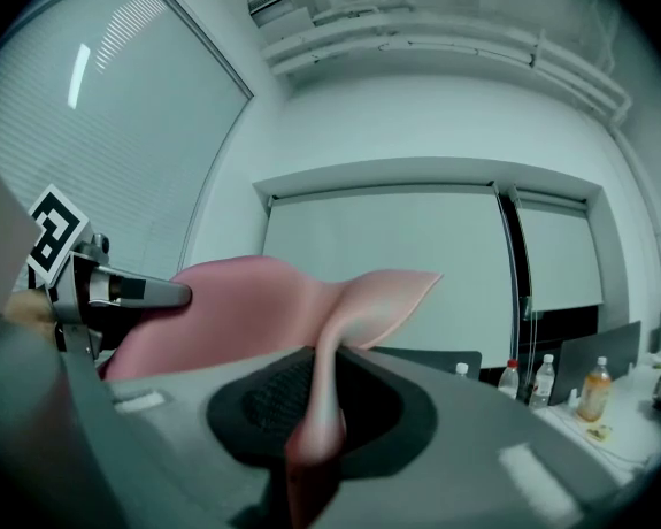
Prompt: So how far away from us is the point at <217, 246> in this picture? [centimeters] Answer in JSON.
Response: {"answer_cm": 74}

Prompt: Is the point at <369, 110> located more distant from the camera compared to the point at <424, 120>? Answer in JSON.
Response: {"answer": true}

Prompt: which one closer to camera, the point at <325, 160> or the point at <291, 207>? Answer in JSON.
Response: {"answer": "point at <325, 160>"}

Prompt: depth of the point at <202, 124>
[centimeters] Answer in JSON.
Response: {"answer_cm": 57}

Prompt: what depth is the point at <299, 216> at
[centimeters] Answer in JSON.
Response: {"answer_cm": 96}

